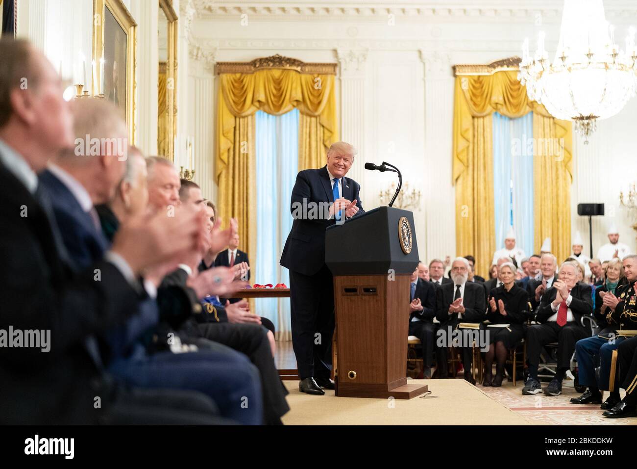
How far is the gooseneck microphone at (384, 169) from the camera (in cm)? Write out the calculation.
Edge pixels: (366, 162), (393, 205)
Physical span parallel to the image plane ≈ 33.5 cm
Apparent span = √((393 - 366)² + (205 - 162)²) = 51 px
Focal length ≈ 640 px
Distance = focal length · physical span / apparent span = 640 · 33.5 / 51 = 420.4 cm
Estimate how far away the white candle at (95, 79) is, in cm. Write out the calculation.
Edge pixels: (93, 59), (95, 96)
Physical span parallel to the image plane ≈ 25.1 cm
Apparent span = √((95 - 93)² + (96 - 59)²) = 37 px
Distance = focal length · physical span / apparent span = 640 · 25.1 / 37 = 434.2 cm
